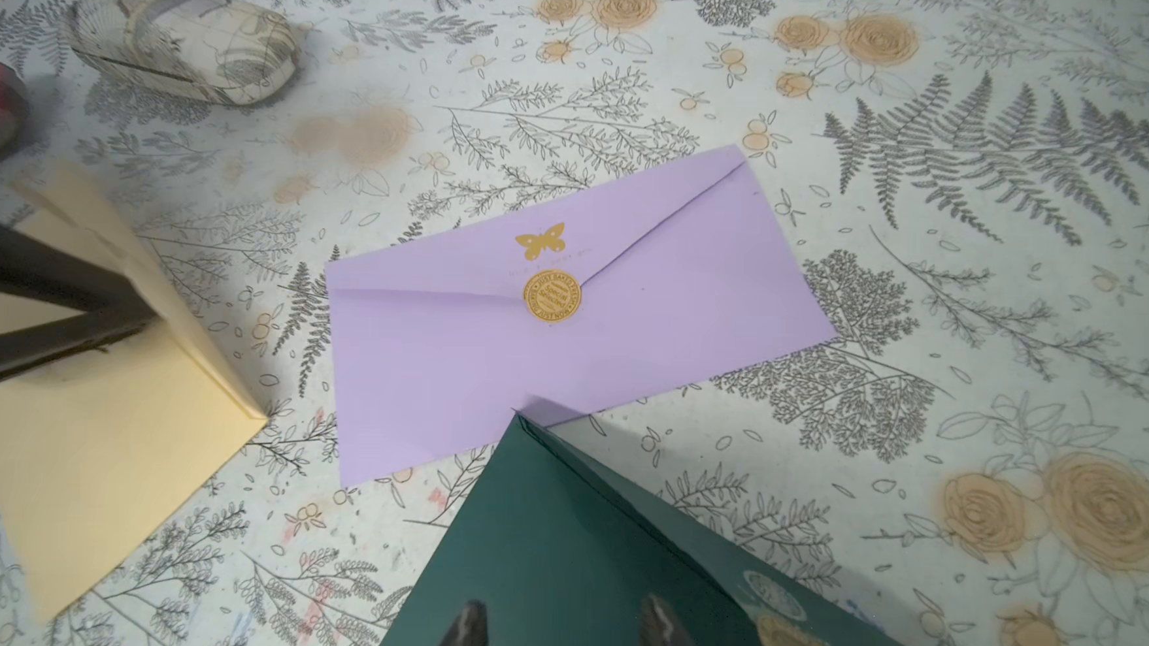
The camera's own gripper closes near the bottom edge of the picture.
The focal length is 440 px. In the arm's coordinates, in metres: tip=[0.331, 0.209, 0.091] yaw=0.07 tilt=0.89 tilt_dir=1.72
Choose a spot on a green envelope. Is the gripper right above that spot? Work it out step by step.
Green envelope: at (587, 524)
Spot straight below the gripper: (584, 608)
Error right in the image ≈ 0.001 m
Error up in the image ≈ 0.028 m
Image right, in the arm's axes = (cos(yaw), sin(yaw)) = (cos(0.07), sin(0.07)) = (0.998, 0.070)
Image up, in the arm's axes = (-sin(yaw), cos(yaw)) = (-0.070, 0.998)
Move = error right × image right + error up × image up = 0.001 × (0.998, 0.070) + 0.028 × (-0.070, 0.998) = (-0.001, 0.028) m
Goal = tip + move = (0.331, 0.209) + (-0.001, 0.028) = (0.330, 0.237) m
Distance to move = √((-0.001)² + 0.028²) = 0.028 m
Lined up (within 0.02 m)? 0.028 ≥ 0.02, so no
